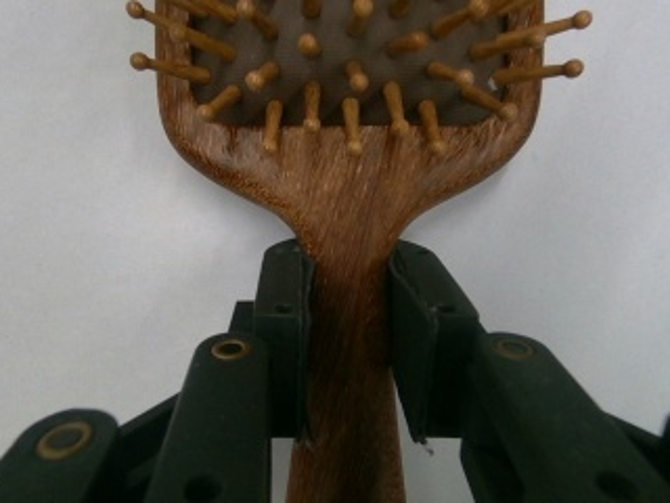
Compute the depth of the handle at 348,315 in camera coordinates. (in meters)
0.085 meters.
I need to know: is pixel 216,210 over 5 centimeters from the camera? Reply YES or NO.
YES.
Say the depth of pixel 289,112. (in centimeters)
8.1 centimeters.
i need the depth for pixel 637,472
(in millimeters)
49 millimeters.
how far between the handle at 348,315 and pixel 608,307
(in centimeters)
7.1 centimeters.
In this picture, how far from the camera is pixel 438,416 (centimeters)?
7.3 centimeters.
